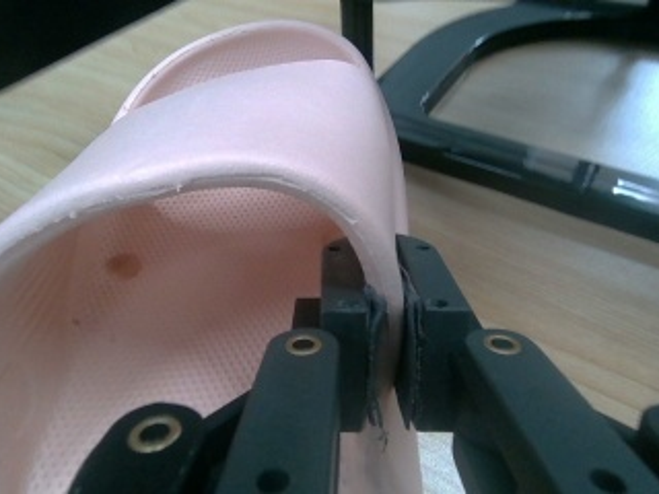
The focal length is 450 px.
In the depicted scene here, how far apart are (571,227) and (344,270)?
6.19 inches

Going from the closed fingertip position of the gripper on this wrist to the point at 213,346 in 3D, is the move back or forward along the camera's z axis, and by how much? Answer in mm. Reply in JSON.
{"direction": "forward", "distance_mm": 31}

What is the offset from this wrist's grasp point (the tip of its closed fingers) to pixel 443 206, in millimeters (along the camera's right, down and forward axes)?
(46, -28, 109)

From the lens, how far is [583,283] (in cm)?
18.4

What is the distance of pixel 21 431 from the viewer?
0.10m

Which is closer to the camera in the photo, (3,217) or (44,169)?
(3,217)

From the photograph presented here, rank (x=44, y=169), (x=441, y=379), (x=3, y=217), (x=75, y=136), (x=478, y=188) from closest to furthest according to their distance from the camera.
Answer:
(x=441, y=379)
(x=478, y=188)
(x=3, y=217)
(x=44, y=169)
(x=75, y=136)

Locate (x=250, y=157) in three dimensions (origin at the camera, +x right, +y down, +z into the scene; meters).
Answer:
(-0.014, -0.016, 0.079)

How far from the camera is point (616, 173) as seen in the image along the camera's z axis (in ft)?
0.69

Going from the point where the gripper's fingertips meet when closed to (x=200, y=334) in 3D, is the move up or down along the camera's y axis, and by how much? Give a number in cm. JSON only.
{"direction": "down", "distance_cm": 2.0}

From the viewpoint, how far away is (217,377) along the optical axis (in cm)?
13.4

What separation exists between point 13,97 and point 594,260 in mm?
404

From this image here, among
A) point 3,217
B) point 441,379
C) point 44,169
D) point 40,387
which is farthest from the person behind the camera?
point 44,169

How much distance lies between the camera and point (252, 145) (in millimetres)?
83

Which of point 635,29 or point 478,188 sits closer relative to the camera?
point 478,188

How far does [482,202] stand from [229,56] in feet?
0.44

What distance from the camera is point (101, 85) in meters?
0.34

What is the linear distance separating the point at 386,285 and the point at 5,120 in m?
0.35

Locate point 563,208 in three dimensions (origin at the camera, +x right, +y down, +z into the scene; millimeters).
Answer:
(111, -18, 210)

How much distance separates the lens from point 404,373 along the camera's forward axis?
0.273 ft

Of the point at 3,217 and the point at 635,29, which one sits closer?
the point at 3,217

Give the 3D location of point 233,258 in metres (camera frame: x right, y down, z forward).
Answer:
(-0.035, 0.004, 0.164)

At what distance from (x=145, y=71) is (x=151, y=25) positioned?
9.4 centimetres

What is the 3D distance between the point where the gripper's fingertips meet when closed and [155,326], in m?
0.07

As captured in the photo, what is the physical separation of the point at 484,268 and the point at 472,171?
0.06 metres

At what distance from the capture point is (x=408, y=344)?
0.08 meters

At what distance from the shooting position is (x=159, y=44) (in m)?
0.38
